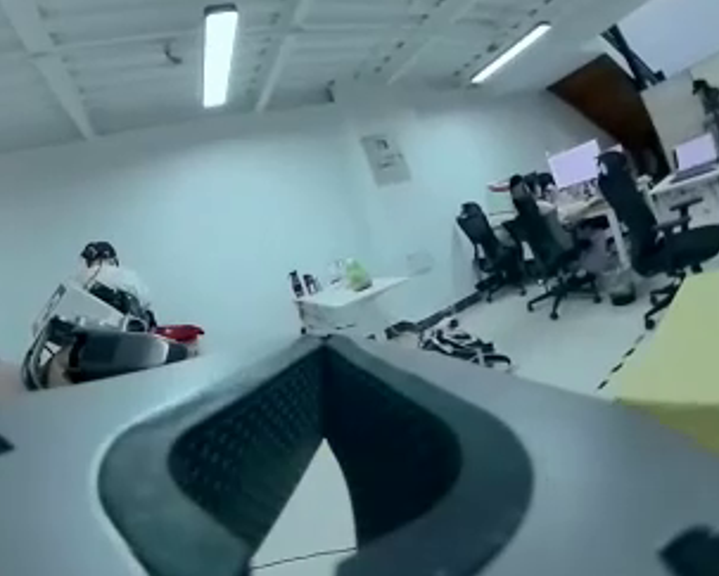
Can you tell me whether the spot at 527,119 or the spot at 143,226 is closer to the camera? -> The spot at 143,226.
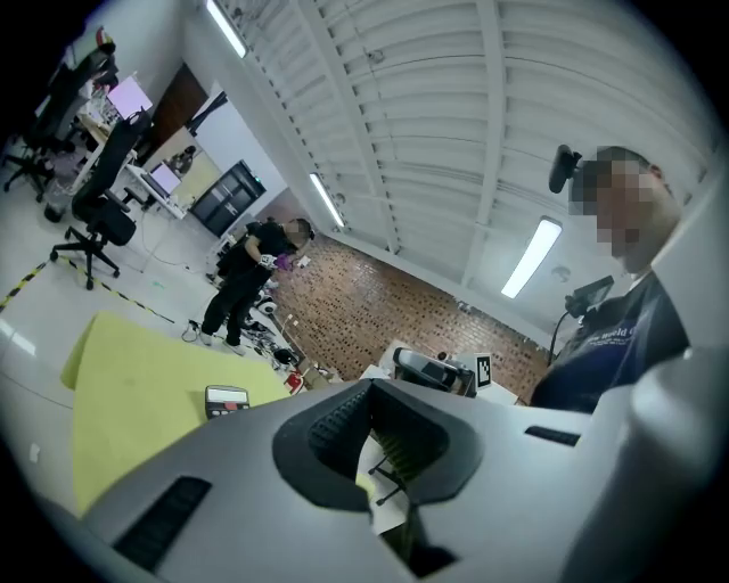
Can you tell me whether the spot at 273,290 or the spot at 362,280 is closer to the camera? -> The spot at 362,280.
